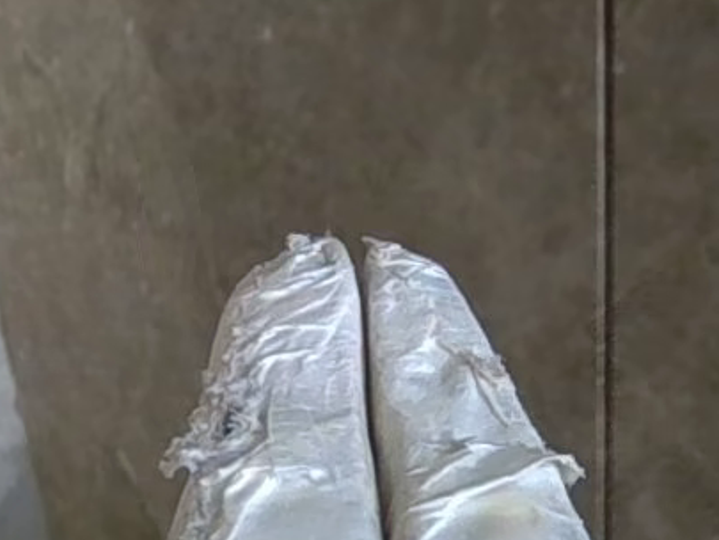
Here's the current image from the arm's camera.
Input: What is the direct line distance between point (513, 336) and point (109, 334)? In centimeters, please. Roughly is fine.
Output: 34 cm
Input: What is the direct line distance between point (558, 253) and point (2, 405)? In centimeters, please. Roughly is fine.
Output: 55 cm
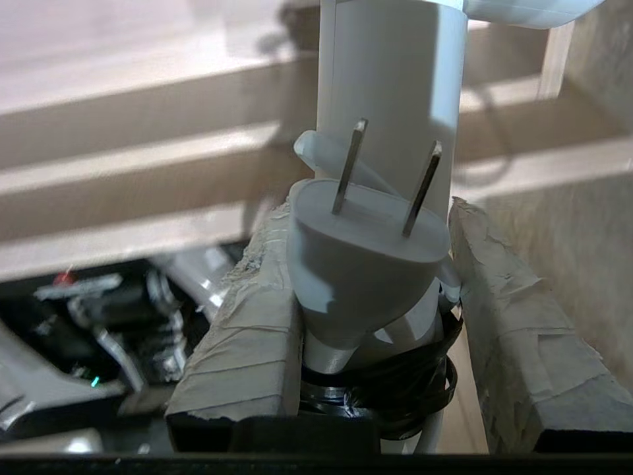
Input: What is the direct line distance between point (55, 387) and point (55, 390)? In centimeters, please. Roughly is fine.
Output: 1 cm
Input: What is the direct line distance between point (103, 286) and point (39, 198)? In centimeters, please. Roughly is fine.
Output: 34 cm
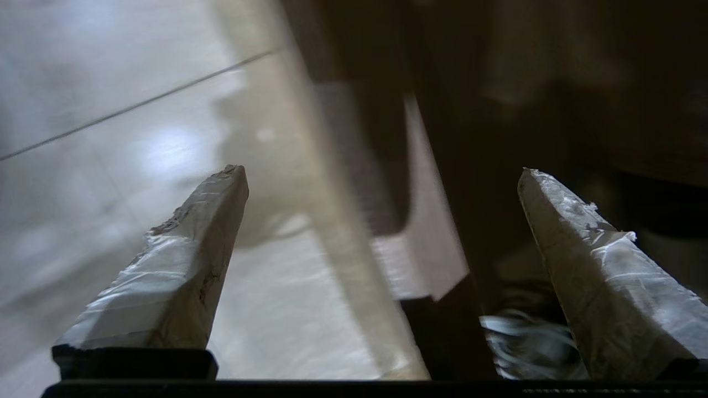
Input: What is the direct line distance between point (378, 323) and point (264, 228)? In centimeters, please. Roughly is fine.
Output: 26 cm
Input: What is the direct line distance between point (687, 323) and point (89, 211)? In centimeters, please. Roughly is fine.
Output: 60 cm
